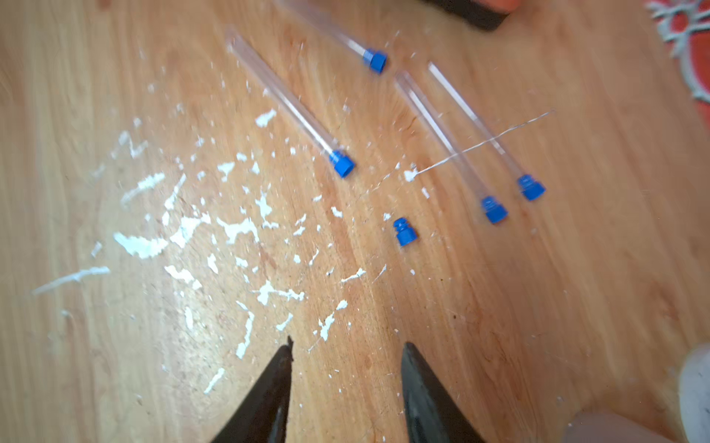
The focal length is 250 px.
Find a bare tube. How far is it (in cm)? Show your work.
Location: (420, 105)
Endpoints: (397, 73), (501, 220)
Size in the image = sqrt((501 - 397)^2 + (220 - 73)^2) = 180 px
Actual size: about 16.5 cm
Depth = focal length * actual size / size in the image = 250 * 16.5 / 180 = 22.9 cm
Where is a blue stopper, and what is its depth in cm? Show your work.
Location: (405, 231)
Endpoints: (398, 219), (410, 243)
Size in the image = sqrt((410 - 398)^2 + (243 - 219)^2) = 27 px
Actual size: about 2.1 cm
Depth = focal length * actual size / size in the image = 250 * 2.1 / 27 = 19.4 cm
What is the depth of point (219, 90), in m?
0.22
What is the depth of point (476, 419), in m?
0.20
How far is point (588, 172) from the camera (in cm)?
25.7
